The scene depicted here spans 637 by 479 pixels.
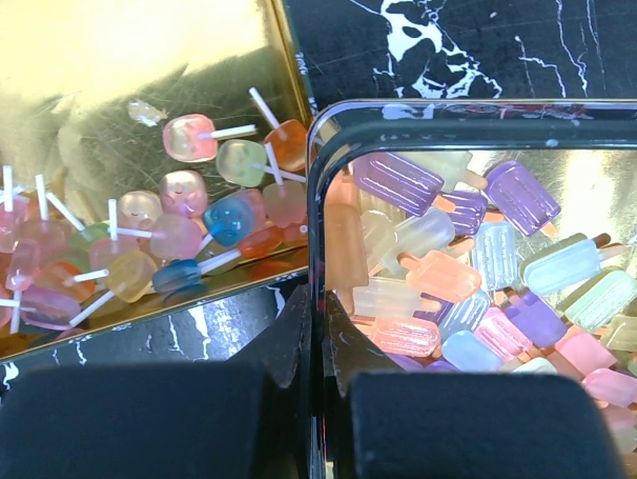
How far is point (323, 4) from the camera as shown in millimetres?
196

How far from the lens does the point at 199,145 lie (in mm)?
193

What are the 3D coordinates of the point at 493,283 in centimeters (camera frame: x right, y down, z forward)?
(6.7, 1.7, 15.5)

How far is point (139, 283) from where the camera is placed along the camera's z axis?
0.184 meters

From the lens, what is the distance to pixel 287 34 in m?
0.191

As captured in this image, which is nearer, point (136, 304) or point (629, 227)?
point (629, 227)

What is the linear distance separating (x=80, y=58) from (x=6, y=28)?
3.1cm

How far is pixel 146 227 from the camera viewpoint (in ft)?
0.624

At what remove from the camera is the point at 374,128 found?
0.109m

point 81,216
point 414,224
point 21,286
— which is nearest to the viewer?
point 414,224

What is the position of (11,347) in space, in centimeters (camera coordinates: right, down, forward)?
(-13.8, 4.9, 18.4)

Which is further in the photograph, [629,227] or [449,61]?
[449,61]

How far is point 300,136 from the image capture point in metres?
0.193

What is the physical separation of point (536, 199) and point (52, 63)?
8.50 inches

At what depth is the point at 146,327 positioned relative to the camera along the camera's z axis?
8.49 inches

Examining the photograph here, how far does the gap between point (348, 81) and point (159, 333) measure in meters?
0.162

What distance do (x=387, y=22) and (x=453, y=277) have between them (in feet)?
0.427

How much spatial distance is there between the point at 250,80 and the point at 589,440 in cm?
19.8

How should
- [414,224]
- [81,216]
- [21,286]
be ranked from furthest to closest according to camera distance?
[81,216]
[21,286]
[414,224]

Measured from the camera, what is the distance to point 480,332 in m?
0.158

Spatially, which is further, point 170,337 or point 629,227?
point 170,337

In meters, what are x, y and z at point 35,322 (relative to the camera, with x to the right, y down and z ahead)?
(-0.125, 0.037, 0.180)
